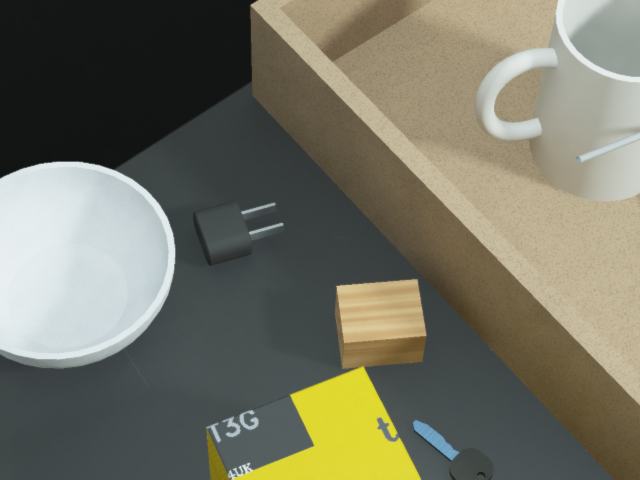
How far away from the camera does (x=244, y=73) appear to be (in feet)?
4.52

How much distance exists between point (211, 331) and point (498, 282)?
0.15 metres

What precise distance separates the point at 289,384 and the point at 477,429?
0.09 m

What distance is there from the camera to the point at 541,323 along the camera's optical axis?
2.497ft

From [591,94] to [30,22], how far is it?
18.85 inches

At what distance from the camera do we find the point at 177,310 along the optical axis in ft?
2.73

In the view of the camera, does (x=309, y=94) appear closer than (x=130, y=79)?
Yes

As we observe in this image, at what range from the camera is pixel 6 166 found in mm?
1241

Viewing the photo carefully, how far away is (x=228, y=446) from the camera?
2.348 ft

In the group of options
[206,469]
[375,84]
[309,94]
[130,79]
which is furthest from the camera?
[130,79]

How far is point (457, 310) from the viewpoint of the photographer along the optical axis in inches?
32.72

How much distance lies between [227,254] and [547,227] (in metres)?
0.16

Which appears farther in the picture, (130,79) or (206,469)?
(130,79)

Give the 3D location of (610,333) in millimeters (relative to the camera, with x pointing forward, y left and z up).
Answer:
(825, -143, -46)

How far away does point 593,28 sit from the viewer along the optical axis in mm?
855

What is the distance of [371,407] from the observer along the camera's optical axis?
2.385 ft

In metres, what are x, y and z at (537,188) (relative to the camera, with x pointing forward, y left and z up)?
(0.870, -0.112, 0.027)
